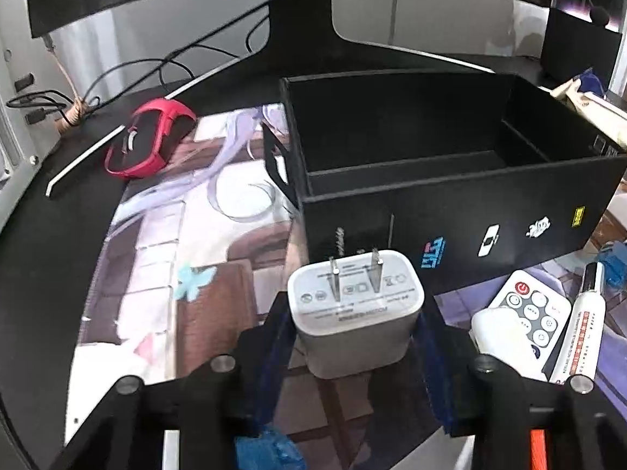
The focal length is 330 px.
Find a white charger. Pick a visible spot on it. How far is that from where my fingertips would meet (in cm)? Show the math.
Where the fingertips would meet: at (354, 300), depth ≈ 13.1 cm
White charger: at (355, 307), depth ≈ 9.8 cm
Ahead = object depth − fingertip depth = 9.8 − 13.1 = -3.3 cm
Right of the fingertips ≈ 0.0 cm
Down from the fingertips ≈ -0.7 cm
Straight-line distance = √(ahead² + right² + down²) = √((-3.3)² + 0.0² + (-0.7)²) = 3.4 cm
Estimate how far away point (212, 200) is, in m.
0.21
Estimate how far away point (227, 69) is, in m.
0.38
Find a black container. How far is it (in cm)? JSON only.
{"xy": [472, 175], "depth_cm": 11.4}
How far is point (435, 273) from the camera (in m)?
0.15
